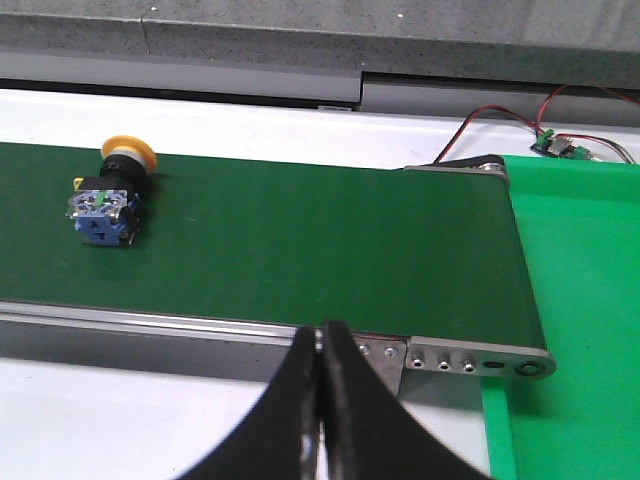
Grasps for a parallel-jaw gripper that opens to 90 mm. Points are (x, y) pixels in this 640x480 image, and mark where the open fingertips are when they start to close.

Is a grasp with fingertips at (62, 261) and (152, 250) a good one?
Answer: No

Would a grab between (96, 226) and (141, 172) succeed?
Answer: No

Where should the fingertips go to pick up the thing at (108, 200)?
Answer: [[65, 193], [178, 199]]

